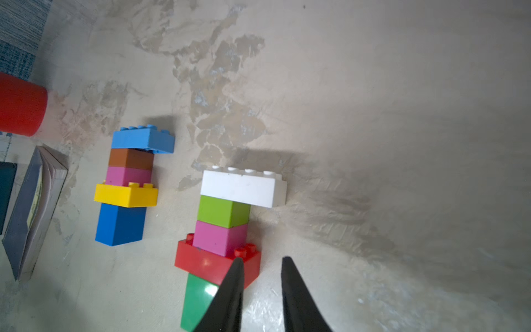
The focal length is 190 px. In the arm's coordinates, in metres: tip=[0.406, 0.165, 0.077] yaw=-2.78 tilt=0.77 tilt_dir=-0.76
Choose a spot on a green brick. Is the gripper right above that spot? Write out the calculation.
Green brick: at (198, 302)
Where the gripper would land: (293, 248)
Offset right in the image ~ -0.070 m
Offset up in the image ~ -0.038 m
Image right, in the arm's axes = (cos(yaw), sin(yaw)) = (cos(-2.78), sin(-2.78)) = (-0.935, -0.354)
Image up, in the arm's axes = (-sin(yaw), cos(yaw)) = (0.354, -0.935)
Move = offset right * image right + offset up * image up = -0.070 * (-0.935, -0.354) + (-0.038) * (0.354, -0.935) = (0.052, 0.060) m
Goal = tip + move = (0.406, 0.165) + (0.052, 0.060) = (0.458, 0.225) m
Length of the move = sqrt(0.052**2 + 0.060**2) = 0.079 m
Lined up (within 0.02 m)? 0.079 >= 0.02, so no
